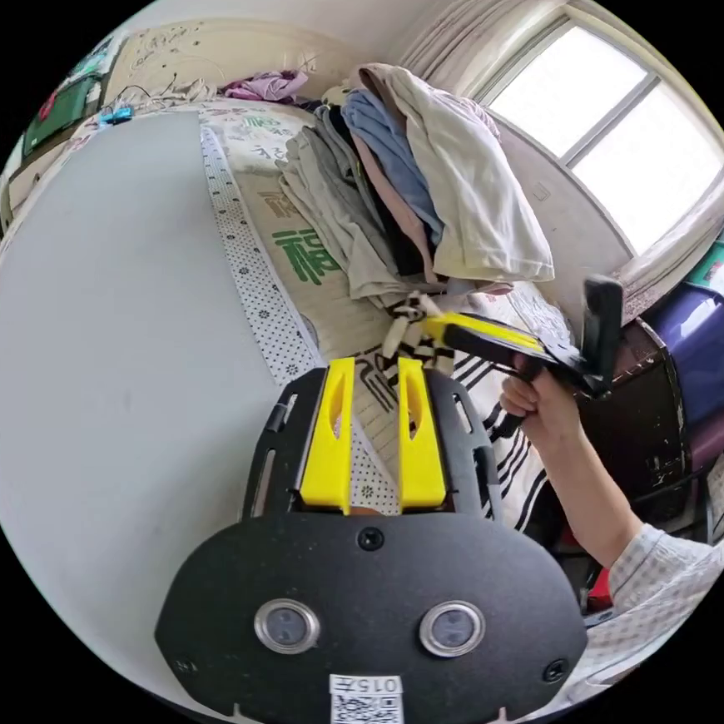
depth from camera for the point at (517, 516)
Answer:
About 27.4 centimetres
whether the point at (454, 185) is farther from the viewer than the cream mat at (290, 223)
Reply YES or NO.
Answer:
NO
At what distance from the camera does the point at (282, 284) appear?
Answer:
About 27.0 centimetres
I need to know which of the point at (339, 528) and the point at (195, 377) is farther from the camera.
Answer:
The point at (195, 377)
